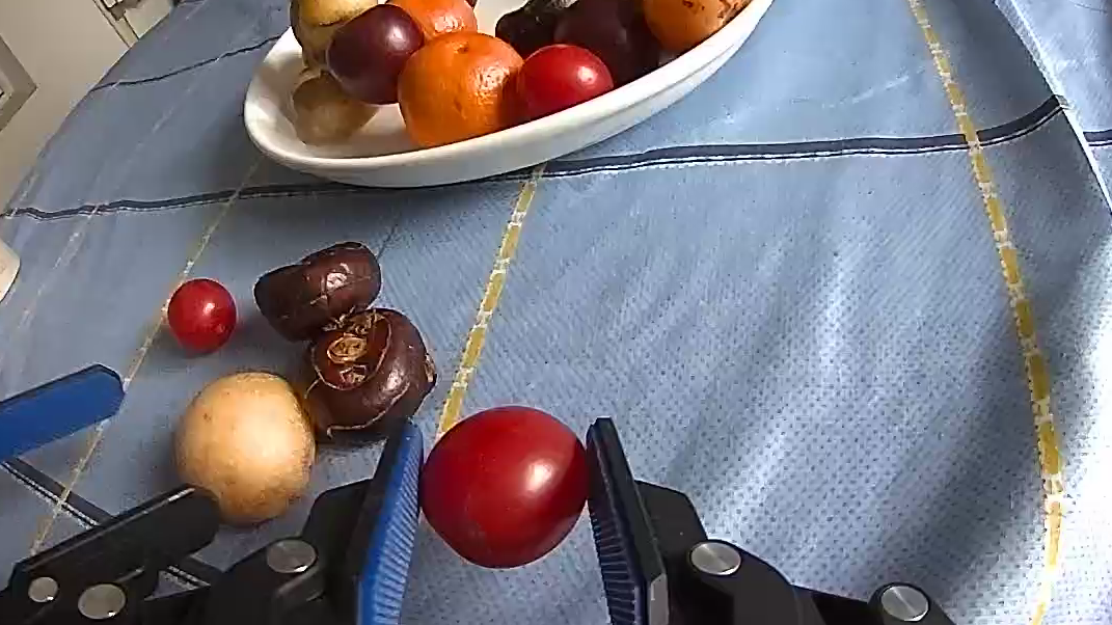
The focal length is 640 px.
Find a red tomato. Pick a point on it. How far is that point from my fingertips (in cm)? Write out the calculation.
Where the fingertips would meet: pixel (511, 453), depth ≈ 12.9 cm
Red tomato: pixel (504, 484), depth ≈ 10.8 cm
Ahead = object depth - fingertip depth = 10.8 - 12.9 = -2.1 cm
Right of the fingertips ≈ -0.1 cm
Down from the fingertips ≈ 0.0 cm
Distance = √(ahead² + right² + down²) = √((-2.1)² + (-0.1)² + 0.0²) = 2.1 cm
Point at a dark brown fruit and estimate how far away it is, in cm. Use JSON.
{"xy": [302, 296], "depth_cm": 18.6}
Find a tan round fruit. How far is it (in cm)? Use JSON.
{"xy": [244, 441], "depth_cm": 16.1}
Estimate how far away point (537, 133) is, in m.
0.186
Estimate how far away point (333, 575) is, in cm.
7.7
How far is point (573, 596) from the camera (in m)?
0.133
